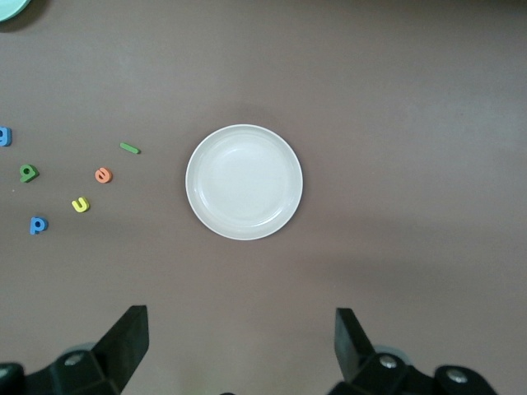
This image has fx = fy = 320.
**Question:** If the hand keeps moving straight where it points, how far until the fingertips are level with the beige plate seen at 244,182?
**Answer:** 0.404 m

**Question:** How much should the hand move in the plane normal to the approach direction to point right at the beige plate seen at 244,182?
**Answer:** left by 0.021 m, up by 0.042 m

